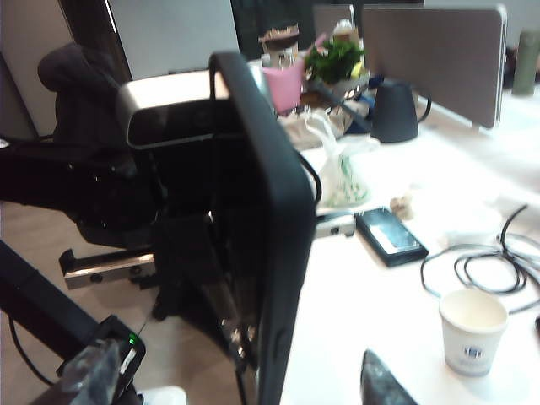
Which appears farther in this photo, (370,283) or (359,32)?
(359,32)

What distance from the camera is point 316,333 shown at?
58.2cm

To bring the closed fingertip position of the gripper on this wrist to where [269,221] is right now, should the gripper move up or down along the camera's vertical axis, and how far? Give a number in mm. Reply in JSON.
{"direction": "up", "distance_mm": 33}

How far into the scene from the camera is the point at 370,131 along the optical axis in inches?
49.15

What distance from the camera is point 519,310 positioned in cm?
55.8

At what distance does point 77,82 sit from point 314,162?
0.867m

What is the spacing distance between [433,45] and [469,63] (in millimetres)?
228

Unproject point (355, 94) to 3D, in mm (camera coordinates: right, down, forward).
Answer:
(307, -408, 1464)

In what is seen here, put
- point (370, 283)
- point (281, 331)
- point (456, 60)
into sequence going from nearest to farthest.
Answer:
point (281, 331) → point (370, 283) → point (456, 60)

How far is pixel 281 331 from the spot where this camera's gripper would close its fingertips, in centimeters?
1.5

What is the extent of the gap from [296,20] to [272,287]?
497.0 centimetres

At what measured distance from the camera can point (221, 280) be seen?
186mm

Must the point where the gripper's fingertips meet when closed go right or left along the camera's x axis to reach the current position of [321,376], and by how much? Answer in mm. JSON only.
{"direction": "right", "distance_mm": 71}

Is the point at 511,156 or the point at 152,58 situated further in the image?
the point at 152,58

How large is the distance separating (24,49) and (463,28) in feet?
16.518

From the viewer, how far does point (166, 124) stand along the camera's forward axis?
0.178m

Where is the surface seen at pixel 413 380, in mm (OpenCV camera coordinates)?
(176, 228, 489)

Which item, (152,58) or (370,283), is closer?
(370,283)

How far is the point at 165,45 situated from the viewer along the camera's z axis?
11.689 feet

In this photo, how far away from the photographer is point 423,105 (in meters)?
1.363

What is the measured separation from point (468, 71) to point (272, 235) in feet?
4.203

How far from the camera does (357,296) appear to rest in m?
0.638

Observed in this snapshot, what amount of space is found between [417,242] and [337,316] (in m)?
0.216

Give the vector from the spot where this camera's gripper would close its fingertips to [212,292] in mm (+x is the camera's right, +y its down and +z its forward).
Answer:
(-21, 6, 86)

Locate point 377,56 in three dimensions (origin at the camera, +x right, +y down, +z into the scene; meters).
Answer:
(0.510, -0.721, 1.916)

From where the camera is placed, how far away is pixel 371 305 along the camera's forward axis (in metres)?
0.615

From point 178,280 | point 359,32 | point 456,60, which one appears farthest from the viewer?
point 359,32
